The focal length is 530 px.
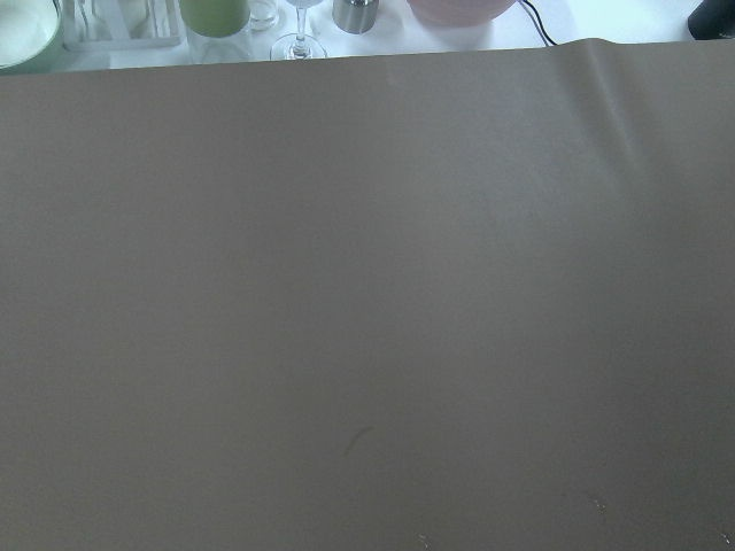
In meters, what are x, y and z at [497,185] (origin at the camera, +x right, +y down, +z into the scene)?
(0.129, -0.093, 0.533)

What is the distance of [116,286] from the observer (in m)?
0.448

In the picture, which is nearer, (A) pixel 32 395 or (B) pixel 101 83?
(A) pixel 32 395

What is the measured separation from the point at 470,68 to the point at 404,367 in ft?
1.095

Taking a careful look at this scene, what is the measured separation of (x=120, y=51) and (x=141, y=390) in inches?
17.30

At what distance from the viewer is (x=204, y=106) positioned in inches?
20.25

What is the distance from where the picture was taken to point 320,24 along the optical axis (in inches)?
26.94

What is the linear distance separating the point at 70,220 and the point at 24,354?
0.117 meters

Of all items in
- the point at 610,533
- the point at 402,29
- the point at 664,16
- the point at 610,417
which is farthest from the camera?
the point at 664,16

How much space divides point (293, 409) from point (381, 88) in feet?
1.088

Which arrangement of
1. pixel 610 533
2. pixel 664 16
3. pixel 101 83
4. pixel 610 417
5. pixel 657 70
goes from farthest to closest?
pixel 664 16 > pixel 657 70 > pixel 101 83 > pixel 610 417 > pixel 610 533

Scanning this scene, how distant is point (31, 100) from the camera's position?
49.0cm

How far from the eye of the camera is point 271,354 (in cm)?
44.9

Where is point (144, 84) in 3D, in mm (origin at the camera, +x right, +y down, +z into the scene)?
(-215, -187, 512)

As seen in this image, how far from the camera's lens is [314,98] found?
21.07 inches

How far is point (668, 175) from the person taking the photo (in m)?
0.568

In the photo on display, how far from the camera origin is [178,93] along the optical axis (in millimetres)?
514

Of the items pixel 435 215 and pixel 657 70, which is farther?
pixel 657 70

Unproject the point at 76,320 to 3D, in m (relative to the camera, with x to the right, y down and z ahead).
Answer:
(-0.237, 0.034, 0.434)

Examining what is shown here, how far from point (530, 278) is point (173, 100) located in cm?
37.9

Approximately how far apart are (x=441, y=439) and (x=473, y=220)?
206 mm

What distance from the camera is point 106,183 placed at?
47.5 centimetres

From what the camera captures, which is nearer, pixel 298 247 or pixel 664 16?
pixel 298 247
